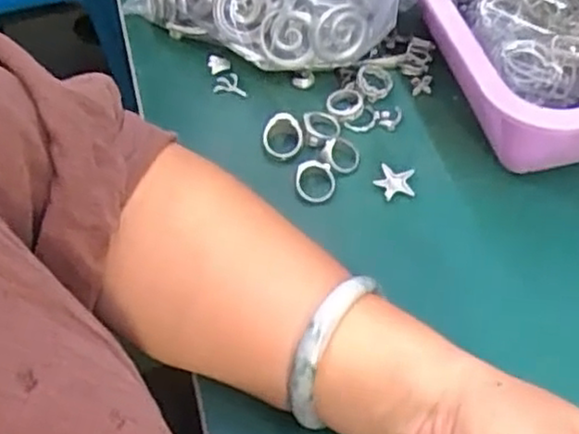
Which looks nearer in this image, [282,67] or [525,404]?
[525,404]

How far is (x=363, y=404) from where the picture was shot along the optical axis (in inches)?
11.07

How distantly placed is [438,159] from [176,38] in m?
0.199

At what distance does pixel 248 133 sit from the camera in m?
0.434

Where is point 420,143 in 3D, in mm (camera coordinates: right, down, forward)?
(81, -45, 429)

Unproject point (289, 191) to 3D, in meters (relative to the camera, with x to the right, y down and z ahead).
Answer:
(0.000, -0.015, 0.412)

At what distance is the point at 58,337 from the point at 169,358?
98mm

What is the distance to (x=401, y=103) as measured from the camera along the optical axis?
446 millimetres

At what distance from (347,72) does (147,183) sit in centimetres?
18.6

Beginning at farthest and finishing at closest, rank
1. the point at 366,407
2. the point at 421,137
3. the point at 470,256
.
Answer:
the point at 421,137
the point at 470,256
the point at 366,407

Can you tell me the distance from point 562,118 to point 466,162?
3.62 inches

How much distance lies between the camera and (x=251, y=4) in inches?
17.37

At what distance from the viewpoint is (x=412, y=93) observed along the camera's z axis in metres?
0.453

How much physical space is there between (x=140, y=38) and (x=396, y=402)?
1.098ft

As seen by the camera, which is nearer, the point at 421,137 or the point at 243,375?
the point at 243,375

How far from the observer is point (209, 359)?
310mm

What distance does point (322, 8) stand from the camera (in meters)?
0.428

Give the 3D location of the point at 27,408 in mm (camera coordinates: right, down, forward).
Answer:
(-73, 53, 201)

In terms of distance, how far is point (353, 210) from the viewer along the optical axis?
0.405 meters

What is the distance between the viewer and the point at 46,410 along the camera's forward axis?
0.676ft

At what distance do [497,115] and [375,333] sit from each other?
5.36 inches

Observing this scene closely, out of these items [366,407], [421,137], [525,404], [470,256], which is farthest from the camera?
[421,137]

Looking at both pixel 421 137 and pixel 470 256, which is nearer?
pixel 470 256
